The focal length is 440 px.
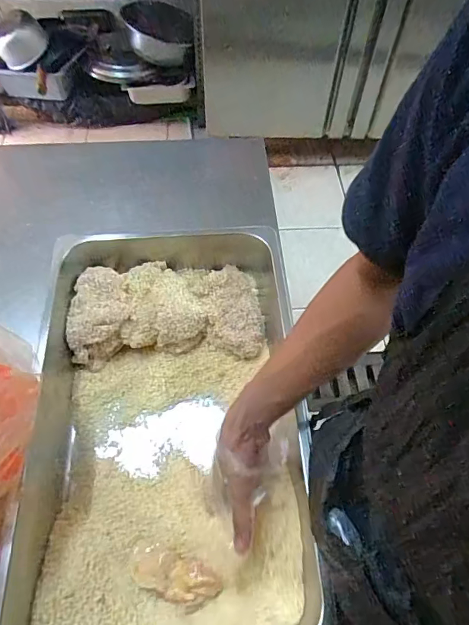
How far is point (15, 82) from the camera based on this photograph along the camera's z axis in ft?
6.000

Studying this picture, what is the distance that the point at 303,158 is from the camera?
207.1cm

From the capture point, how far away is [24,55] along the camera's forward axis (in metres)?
1.851

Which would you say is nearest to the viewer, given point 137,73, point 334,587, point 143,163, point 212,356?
point 334,587

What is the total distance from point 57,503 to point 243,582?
0.785 feet

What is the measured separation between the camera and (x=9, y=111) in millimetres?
2027

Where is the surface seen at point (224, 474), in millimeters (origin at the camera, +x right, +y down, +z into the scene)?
(-10, 165, 450)

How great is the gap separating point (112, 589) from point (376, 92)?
7.047ft

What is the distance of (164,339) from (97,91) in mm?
1708

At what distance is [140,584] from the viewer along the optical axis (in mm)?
499

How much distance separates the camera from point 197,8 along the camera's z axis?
230.9 centimetres

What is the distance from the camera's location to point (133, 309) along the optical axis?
62.6 centimetres

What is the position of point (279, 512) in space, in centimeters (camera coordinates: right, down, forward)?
(5.1, 22.7, 50.1)

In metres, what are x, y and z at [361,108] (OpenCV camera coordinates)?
(0.583, -0.939, 2.036)

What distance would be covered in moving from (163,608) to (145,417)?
22.4 centimetres

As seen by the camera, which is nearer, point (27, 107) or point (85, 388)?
point (85, 388)

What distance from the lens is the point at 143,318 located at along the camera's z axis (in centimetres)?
62.5

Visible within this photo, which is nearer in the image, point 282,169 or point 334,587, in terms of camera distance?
point 334,587

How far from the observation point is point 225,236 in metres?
0.675

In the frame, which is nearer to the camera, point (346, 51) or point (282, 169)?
point (346, 51)

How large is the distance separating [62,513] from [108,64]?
6.099ft

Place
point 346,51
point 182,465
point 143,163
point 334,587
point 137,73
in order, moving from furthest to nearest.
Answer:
point 137,73 > point 346,51 > point 143,163 > point 182,465 > point 334,587

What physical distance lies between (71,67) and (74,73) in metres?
0.040
